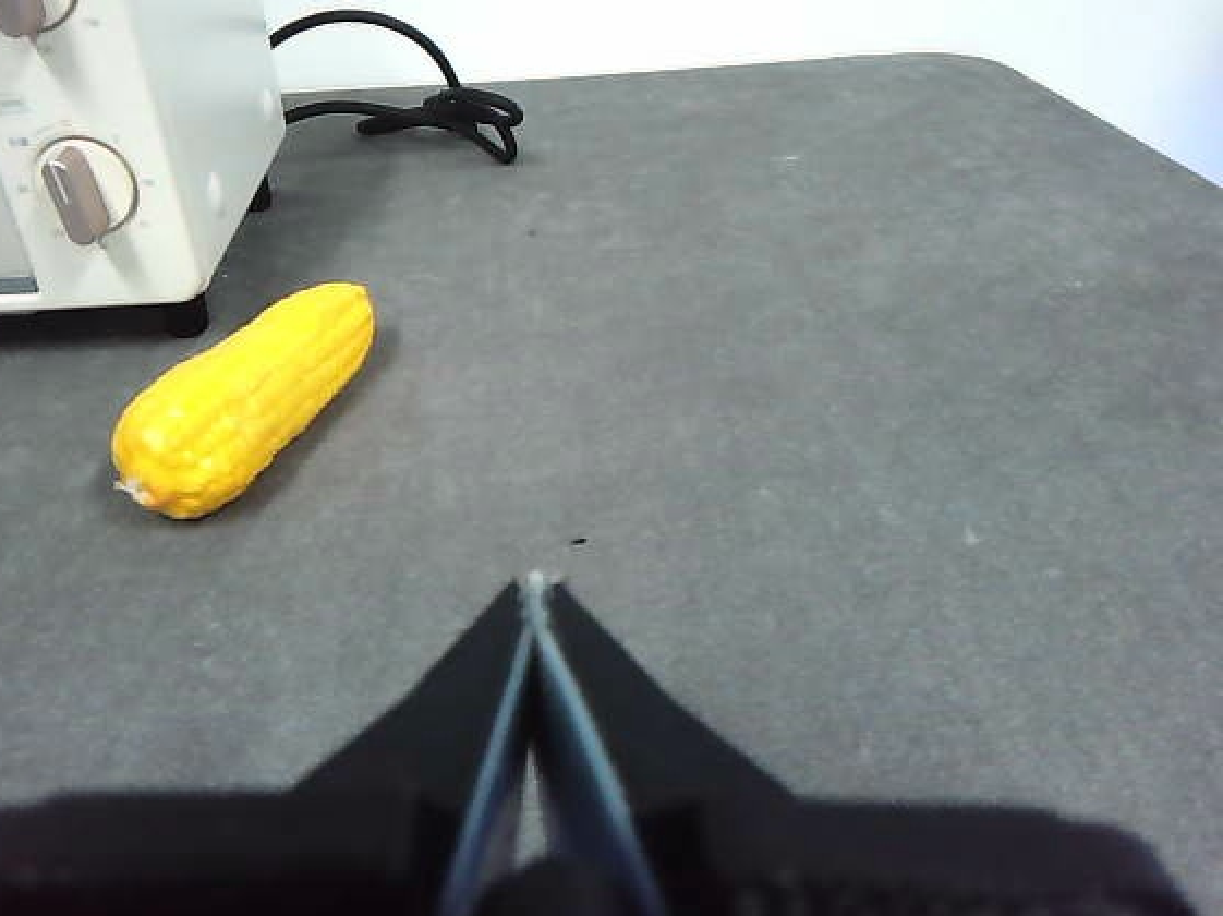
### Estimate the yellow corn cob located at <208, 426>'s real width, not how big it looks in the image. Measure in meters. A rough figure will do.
The width across the yellow corn cob located at <208, 426> works out to 0.04 m.

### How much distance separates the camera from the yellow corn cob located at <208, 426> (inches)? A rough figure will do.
From the lens, the yellow corn cob located at <208, 426> is about 12 in away.

